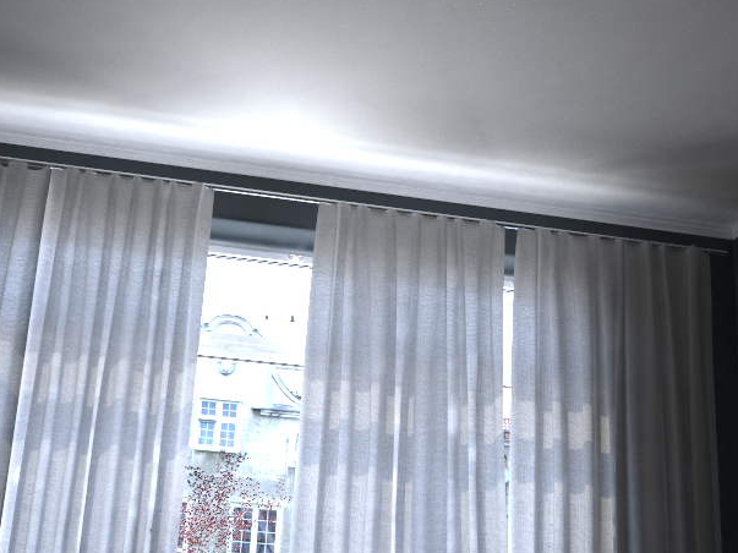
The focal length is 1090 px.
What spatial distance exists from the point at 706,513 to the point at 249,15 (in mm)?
2721

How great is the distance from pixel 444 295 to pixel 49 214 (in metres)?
1.66

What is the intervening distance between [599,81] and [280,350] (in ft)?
5.87

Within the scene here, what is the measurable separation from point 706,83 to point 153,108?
2.19 metres

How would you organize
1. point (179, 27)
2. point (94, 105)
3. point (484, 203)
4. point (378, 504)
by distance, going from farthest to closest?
point (484, 203) → point (94, 105) → point (378, 504) → point (179, 27)

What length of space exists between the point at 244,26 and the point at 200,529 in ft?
6.69

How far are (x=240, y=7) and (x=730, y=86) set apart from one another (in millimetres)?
1844

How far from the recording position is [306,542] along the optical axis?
417 centimetres

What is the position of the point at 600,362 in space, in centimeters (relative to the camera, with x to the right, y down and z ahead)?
(100, 37, 465)

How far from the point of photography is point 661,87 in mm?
4174

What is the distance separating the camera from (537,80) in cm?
417

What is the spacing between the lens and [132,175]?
15.1ft

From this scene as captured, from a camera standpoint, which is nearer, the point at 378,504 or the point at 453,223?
the point at 378,504

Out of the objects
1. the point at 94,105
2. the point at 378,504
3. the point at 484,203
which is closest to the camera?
the point at 378,504

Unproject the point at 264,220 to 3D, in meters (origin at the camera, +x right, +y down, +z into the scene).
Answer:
(-0.46, -0.24, 4.84)

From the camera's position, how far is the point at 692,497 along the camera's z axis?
179 inches

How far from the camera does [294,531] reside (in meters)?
4.19

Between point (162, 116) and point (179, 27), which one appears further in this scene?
point (162, 116)

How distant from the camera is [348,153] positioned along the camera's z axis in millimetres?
4782

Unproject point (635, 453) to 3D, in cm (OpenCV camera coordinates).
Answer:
(114, 76, 458)

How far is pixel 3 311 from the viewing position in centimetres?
433

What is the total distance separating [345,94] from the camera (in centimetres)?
434

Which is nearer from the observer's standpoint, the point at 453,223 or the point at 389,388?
the point at 389,388
